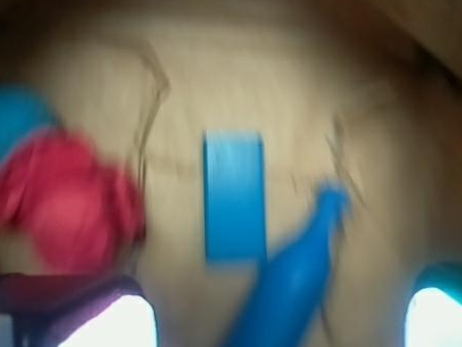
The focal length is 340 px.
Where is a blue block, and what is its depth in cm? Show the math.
Location: (236, 223)
Edges: (235, 133), (235, 261)
Span in the image = 261 − 133 = 128 px
Actual span ≈ 6.2 cm
Depth = focal length × actual span / span in the image = 340 × 6.2 / 128 = 16.5 cm
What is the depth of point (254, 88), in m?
0.180
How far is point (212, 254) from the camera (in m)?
0.162
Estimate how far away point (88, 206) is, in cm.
12.2
